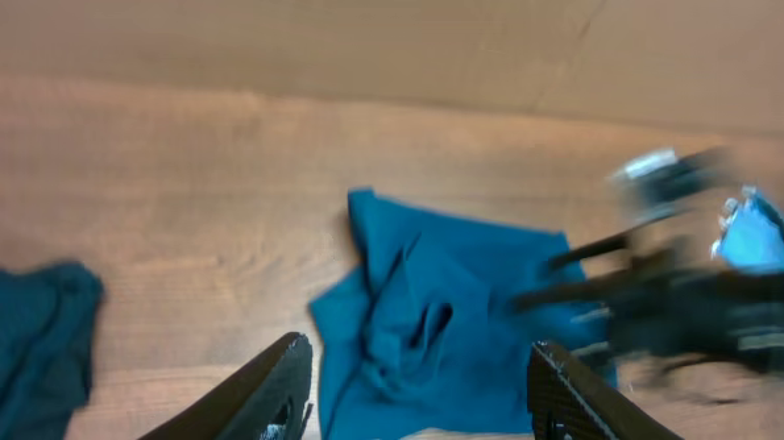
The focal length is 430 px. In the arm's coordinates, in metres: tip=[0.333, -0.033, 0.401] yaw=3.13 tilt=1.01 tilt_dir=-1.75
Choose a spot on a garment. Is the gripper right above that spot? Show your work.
Garment: at (48, 297)
Going straight down, the gripper lands at: (319, 431)
Offset right in the image ≈ -0.252 m
Offset up in the image ≈ 0.099 m
Image right, in the arm's axes = (cos(yaw), sin(yaw)) = (cos(3.13), sin(3.13)) = (-1.000, 0.012)
Image up, in the arm's axes = (-sin(yaw), cos(yaw)) = (-0.012, -1.000)
Move = offset right × image right + offset up × image up = -0.252 × (-1.000, 0.012) + 0.099 × (-0.012, -1.000) = (0.251, -0.102) m
Goal = tip + move = (0.333, -0.033) + (0.251, -0.102) = (0.584, -0.135) m
Distance to move = √(0.251² + (-0.102)²) = 0.271 m
Lined up (within 0.02 m)? 0.271 ≥ 0.02, so no
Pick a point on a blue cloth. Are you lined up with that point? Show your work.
Blue cloth: at (426, 358)
Going straight down, the gripper lands at: (319, 431)
Offset right in the image ≈ 0.096 m
Offset up in the image ≈ 0.065 m
Image right, in the arm's axes = (cos(yaw), sin(yaw)) = (cos(3.13), sin(3.13)) = (-1.000, 0.012)
Image up, in the arm's axes = (-sin(yaw), cos(yaw)) = (-0.012, -1.000)
Move = offset right × image right + offset up × image up = 0.096 × (-1.000, 0.012) + 0.065 × (-0.012, -1.000) = (-0.097, -0.064) m
Goal = tip + move = (0.333, -0.033) + (-0.097, -0.064) = (0.236, -0.097) m
Distance to move = √((-0.097)² + (-0.064)²) = 0.116 m
Lined up (within 0.02 m)? 0.116 ≥ 0.02, so no
